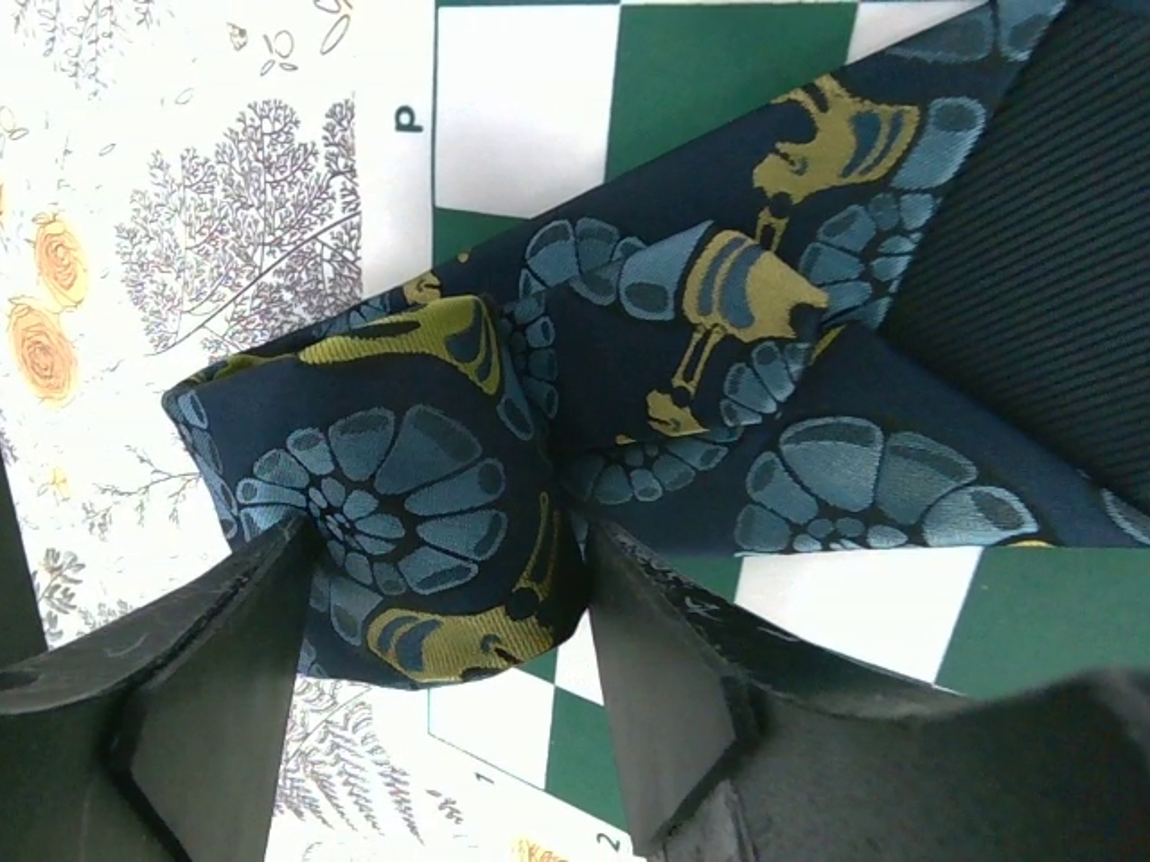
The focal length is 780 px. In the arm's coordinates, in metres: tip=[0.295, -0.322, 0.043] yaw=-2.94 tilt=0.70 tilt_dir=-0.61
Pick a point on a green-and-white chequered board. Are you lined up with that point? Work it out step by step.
Green-and-white chequered board: pixel (581, 85)
Spot straight below the gripper: (448, 536)
Error right in the image ≈ 0.010 m
Error up in the image ≈ 0.081 m
Image right, in the arm's axes = (cos(yaw), sin(yaw)) = (cos(-2.94), sin(-2.94)) = (-0.980, -0.200)
Image up, in the arm's axes = (-sin(yaw), cos(yaw)) = (0.200, -0.980)
Move = error right × image right + error up × image up = 0.010 × (-0.980, -0.200) + 0.081 × (0.200, -0.980) = (0.006, -0.081) m
Target = tip + move = (0.295, -0.322) + (0.006, -0.081) = (0.301, -0.403) m
Length of the move = √(0.006² + (-0.081)²) = 0.081 m
Lined up (within 0.02 m)? 0.081 ≥ 0.02, so no
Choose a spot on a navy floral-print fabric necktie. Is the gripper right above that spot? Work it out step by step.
Navy floral-print fabric necktie: pixel (845, 340)
Spot straight below the gripper: (448, 536)
Error right in the image ≈ 0.061 m
Error up in the image ≈ 0.043 m
Image right, in the arm's axes = (cos(yaw), sin(yaw)) = (cos(-2.94), sin(-2.94)) = (-0.980, -0.200)
Image up, in the arm's axes = (-sin(yaw), cos(yaw)) = (0.200, -0.980)
Move = error right × image right + error up × image up = 0.061 × (-0.980, -0.200) + 0.043 × (0.200, -0.980) = (-0.051, -0.054) m
Target = tip + move = (0.295, -0.322) + (-0.051, -0.054) = (0.244, -0.376) m
Length of the move = √((-0.051)² + (-0.054)²) = 0.074 m
Lined up (within 0.02 m)? 0.074 ≥ 0.02, so no
